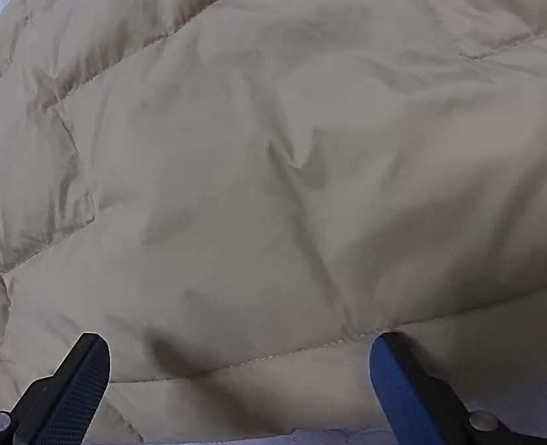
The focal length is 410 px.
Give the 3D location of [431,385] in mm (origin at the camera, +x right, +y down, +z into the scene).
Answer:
(37, 37, 84)

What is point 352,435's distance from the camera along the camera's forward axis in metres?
0.13

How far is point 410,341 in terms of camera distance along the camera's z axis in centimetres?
10.8

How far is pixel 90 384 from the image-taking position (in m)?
0.09

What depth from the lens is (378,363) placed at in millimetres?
104

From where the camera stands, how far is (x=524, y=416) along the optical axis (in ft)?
0.36

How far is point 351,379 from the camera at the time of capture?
4.58 inches

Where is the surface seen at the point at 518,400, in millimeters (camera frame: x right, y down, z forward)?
(85, 59, 111)

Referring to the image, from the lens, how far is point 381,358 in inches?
4.05

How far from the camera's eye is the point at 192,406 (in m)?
0.14

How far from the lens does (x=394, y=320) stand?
111mm

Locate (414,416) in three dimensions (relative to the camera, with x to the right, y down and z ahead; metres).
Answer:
(0.032, 0.043, 0.079)
